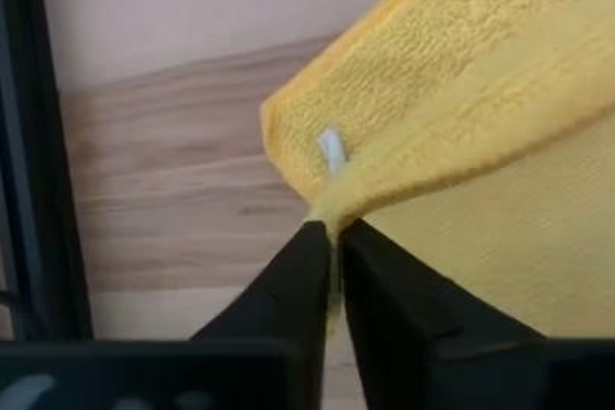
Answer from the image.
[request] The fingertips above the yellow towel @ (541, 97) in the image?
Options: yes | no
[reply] no
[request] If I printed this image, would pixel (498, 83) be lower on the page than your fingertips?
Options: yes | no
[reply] no
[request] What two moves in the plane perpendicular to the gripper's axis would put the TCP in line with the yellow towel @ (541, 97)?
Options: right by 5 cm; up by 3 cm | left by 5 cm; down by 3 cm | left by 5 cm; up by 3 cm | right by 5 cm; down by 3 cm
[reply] right by 5 cm; up by 3 cm
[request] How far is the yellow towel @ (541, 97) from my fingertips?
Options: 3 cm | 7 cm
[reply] 7 cm
